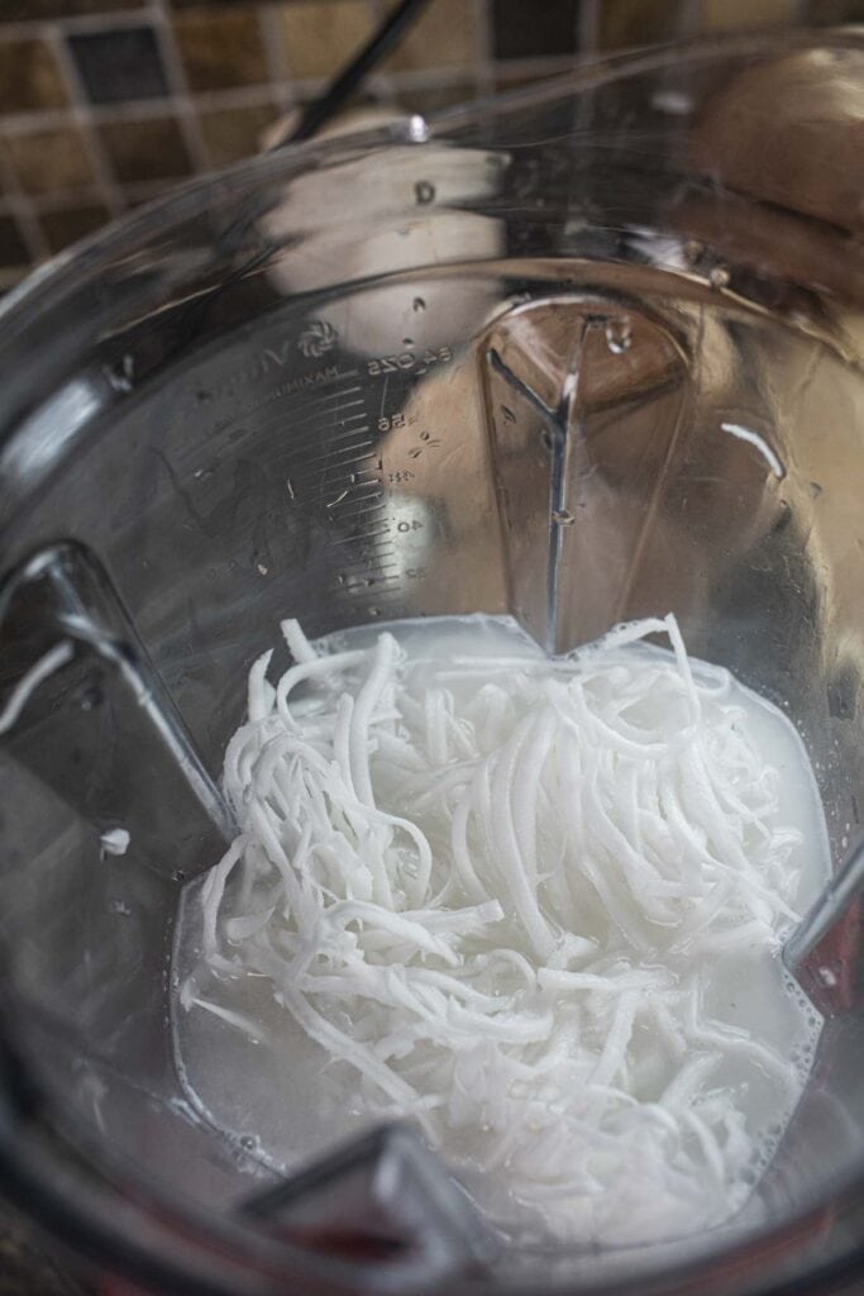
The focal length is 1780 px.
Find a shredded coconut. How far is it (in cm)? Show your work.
Location: (514, 906)
Edge pixels: (285, 627), (746, 1191)
Span in pixels = √((746 − 285)² + (1191 − 627)²) = 728 px
True span ≈ 11.4 cm
Distance = focal length × true span ÷ span in pixels = 1780 × 11.4 ÷ 728 = 27.9 cm
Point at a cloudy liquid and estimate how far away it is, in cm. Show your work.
Location: (324, 1094)
Edge pixels: (178, 1068), (821, 886)
Span in pixels = √((821 − 178)² + (1068 − 886)²) = 668 px
True span ≈ 10.1 cm
Distance = focal length × true span ÷ span in pixels = 1780 × 10.1 ÷ 668 = 26.9 cm
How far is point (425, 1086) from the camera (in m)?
0.262
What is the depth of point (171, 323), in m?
0.297
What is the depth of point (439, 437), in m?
0.318
